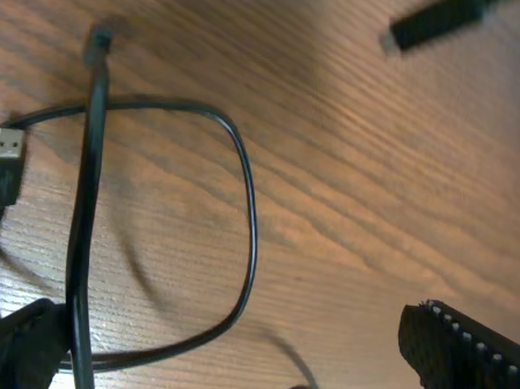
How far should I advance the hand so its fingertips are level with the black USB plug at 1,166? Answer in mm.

About 76 mm.

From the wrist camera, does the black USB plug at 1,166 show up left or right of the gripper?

Left.

